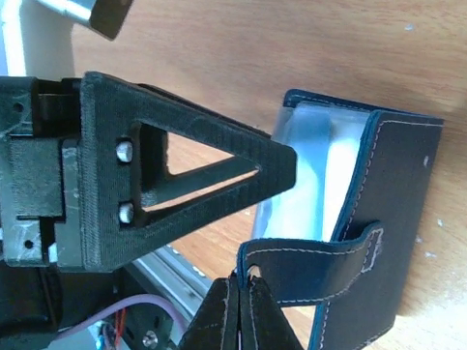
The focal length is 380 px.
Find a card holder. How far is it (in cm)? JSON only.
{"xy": [331, 247], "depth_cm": 11.8}
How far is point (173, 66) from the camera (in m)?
0.335
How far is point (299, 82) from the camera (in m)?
0.239
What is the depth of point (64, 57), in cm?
15.8
